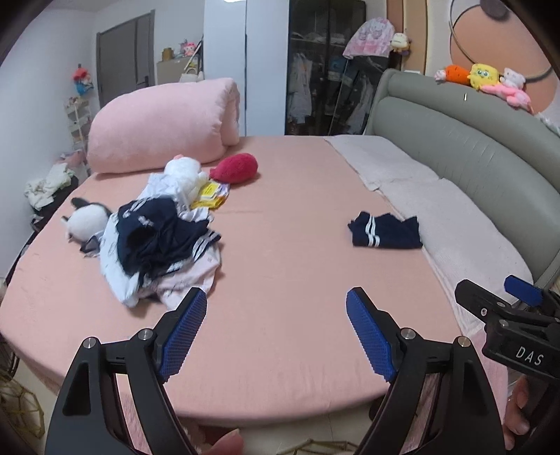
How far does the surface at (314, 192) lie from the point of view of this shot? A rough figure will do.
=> Somewhere near 80 centimeters.
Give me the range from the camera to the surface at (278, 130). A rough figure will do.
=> The camera is 211 centimeters from the surface at (278, 130).
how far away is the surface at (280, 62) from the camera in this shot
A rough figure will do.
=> 164 centimeters or so.
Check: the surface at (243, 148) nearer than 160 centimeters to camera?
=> yes
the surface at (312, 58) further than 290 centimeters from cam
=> no
